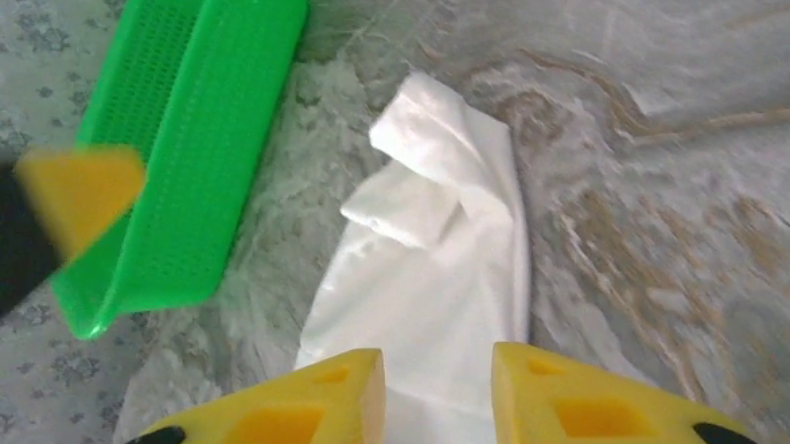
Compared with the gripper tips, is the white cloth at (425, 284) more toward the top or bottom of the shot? top
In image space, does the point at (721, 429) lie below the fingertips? yes
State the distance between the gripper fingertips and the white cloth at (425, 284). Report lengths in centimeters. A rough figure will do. roughly 21 cm
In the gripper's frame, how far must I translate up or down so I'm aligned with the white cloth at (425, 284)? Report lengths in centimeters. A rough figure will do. down: 12 cm
